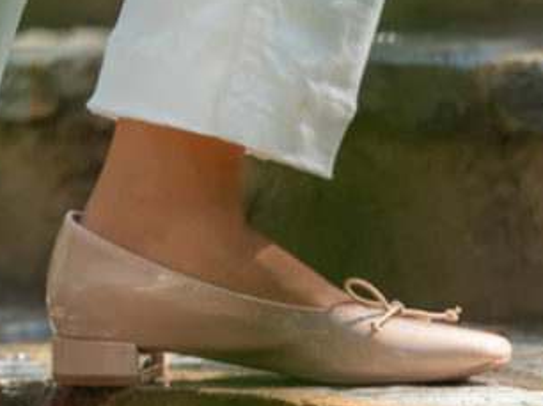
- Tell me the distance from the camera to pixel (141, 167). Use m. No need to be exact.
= 1.4
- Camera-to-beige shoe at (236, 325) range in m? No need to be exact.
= 1.4
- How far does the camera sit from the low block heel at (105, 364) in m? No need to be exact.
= 1.4
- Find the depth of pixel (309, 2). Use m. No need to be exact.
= 1.4
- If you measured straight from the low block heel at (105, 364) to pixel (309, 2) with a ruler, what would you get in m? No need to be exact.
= 0.2
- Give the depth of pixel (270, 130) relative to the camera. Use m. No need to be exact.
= 1.3
